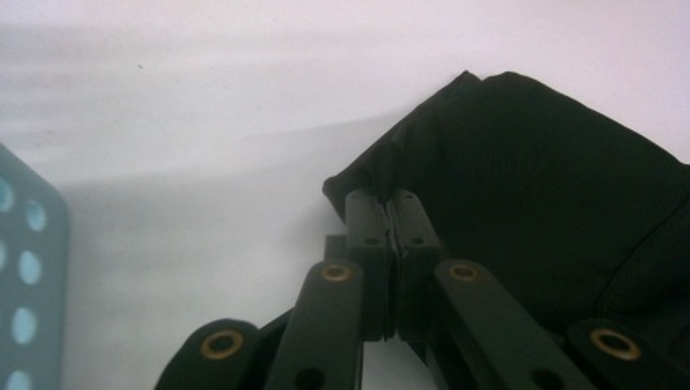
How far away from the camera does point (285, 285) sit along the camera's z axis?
0.431 ft

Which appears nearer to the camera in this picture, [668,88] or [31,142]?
[31,142]

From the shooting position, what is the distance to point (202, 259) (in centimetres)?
12.8

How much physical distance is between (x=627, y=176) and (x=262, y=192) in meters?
0.180

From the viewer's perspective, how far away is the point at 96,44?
0.495 ft

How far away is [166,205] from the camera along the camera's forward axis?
0.434ft

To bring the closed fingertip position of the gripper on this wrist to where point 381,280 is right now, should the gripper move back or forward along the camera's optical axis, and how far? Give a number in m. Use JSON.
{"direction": "back", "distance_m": 0.034}

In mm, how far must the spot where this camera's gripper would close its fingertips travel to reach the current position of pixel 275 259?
45

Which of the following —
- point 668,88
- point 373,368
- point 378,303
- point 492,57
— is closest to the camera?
point 378,303

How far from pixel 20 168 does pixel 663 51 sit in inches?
14.02

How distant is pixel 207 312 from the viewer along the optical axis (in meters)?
0.122

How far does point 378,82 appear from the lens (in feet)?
0.582

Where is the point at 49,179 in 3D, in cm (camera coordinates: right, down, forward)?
(-10.7, -0.6, 12.7)

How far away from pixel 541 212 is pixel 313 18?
14.9cm

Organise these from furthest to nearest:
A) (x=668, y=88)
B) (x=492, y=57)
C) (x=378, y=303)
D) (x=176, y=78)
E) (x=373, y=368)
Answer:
(x=668, y=88), (x=492, y=57), (x=176, y=78), (x=373, y=368), (x=378, y=303)

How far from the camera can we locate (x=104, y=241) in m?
0.123

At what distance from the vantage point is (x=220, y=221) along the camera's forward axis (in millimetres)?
134

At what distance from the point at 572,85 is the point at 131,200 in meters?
0.240

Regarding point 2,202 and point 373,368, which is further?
point 373,368

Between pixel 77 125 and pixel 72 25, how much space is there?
51mm

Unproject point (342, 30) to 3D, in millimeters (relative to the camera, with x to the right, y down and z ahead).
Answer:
(-1, -87, 186)

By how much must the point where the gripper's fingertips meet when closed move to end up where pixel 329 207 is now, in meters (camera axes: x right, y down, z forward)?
(-0.016, -0.003, 0.033)

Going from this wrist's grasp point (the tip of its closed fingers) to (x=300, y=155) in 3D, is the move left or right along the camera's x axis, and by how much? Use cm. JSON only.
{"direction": "left", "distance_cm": 2.9}

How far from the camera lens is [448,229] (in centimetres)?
14.8

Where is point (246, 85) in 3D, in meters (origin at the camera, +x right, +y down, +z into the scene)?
(-0.045, -0.050, 0.160)

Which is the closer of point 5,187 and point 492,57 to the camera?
point 5,187

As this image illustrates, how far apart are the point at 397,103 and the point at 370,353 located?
0.115 meters
